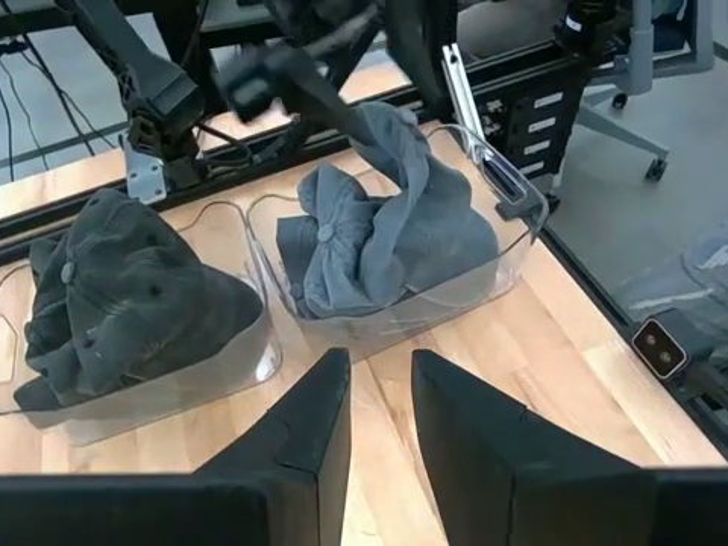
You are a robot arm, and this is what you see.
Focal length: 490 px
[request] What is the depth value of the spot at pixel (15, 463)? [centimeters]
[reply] 44.4
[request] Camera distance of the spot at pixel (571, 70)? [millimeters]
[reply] 730
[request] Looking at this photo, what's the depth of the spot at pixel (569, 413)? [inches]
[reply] 17.2
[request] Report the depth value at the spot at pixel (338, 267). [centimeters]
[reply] 39.4
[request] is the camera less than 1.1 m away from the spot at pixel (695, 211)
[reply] No.
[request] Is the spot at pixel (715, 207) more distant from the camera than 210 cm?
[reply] No.
